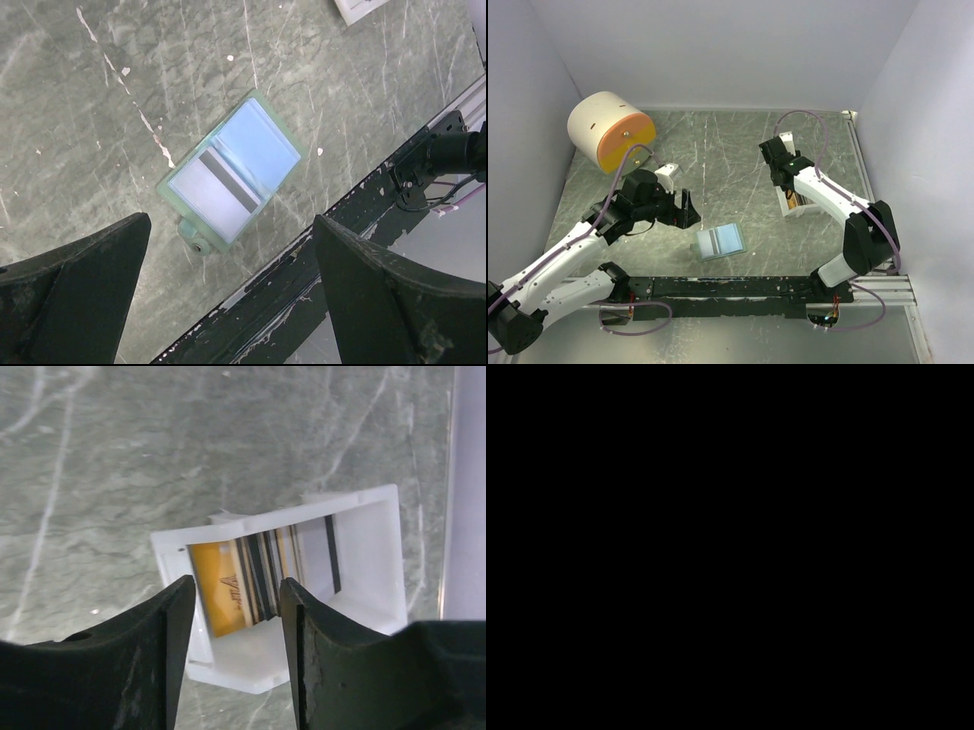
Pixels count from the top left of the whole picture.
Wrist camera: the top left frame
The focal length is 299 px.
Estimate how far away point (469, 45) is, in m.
0.53
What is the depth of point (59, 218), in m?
0.26
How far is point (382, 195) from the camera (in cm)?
43.7
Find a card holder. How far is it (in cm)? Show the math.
Location: (262, 148)
Edges: (182, 226), (282, 127)
Size in the image = √((282 − 182)² + (226 − 127)²) = 141 px
Actual size ≈ 16.3 cm
Depth = focal length × actual size / size in the image = 299 × 16.3 / 141 = 34.6 cm
